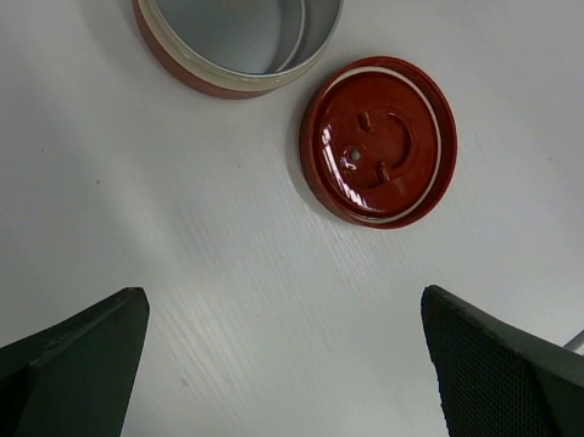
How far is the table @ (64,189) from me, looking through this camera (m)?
0.267
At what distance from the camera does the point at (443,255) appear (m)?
0.368
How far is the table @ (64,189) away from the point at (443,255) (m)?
0.269
